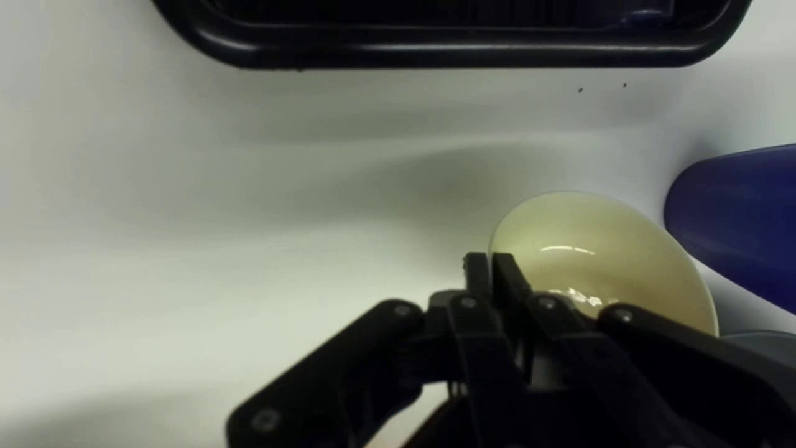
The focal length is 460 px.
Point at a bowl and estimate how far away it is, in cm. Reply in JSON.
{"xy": [597, 249], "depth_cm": 18.6}
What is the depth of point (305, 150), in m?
0.19
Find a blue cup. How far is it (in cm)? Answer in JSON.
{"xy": [740, 218], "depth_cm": 18.9}
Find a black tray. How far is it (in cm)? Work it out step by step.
Location: (461, 56)
Edges: (179, 35), (732, 35)
Size in pixels = 732 - 179 = 553 px
True size ≈ 22.2 cm
Distance from the camera = focal length × true size / size in pixels = 460 × 22.2 / 553 = 18.5 cm
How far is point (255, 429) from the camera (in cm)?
8.3
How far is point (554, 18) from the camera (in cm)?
20.0
